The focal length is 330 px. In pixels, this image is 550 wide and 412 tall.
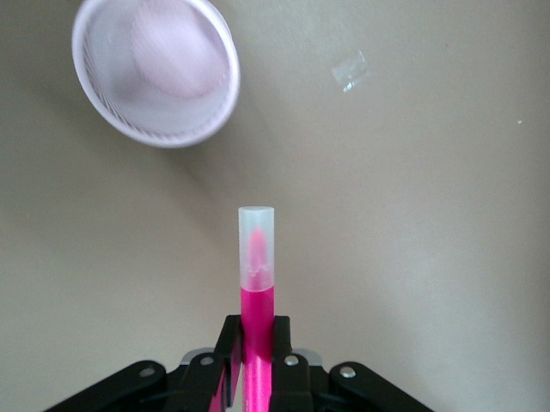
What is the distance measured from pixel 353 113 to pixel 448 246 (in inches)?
9.16

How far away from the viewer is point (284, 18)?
0.26 m

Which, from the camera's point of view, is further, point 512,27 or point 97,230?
point 97,230

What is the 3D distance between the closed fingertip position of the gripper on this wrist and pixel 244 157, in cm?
19.9

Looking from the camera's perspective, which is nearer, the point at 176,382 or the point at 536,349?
the point at 176,382

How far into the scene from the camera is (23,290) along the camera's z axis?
1.274ft

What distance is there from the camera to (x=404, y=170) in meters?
0.35

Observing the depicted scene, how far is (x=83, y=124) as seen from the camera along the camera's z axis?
0.29m

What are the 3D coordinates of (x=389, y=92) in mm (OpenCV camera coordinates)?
(103, -109, 306)

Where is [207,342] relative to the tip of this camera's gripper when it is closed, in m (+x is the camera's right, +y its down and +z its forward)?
(-0.091, 0.130, 0.317)

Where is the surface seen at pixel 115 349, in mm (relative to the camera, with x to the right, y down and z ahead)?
(-230, 199, 468)

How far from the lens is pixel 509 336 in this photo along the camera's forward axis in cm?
56.5

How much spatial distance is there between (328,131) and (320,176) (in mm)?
49

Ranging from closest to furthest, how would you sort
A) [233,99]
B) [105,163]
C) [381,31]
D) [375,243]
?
[233,99] < [381,31] < [105,163] < [375,243]

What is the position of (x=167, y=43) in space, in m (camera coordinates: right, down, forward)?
(-0.086, -0.130, 0.258)

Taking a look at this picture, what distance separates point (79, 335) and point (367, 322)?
404 millimetres

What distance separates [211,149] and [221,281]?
0.18 meters

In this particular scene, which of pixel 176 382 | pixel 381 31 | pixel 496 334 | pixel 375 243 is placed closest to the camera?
pixel 176 382

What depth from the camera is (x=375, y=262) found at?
1.404 feet

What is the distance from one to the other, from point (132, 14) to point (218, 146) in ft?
0.41

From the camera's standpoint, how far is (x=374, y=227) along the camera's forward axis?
396mm

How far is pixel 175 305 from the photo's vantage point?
0.43 meters

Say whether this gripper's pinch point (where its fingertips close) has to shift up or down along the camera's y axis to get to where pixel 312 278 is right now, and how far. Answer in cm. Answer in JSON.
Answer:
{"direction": "down", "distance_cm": 2.7}

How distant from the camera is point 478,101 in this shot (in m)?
0.32

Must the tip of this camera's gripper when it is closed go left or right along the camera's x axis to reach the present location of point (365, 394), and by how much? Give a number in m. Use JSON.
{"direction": "right", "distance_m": 0.036}

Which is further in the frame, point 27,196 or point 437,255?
point 437,255

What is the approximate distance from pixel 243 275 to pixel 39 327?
1.379 ft
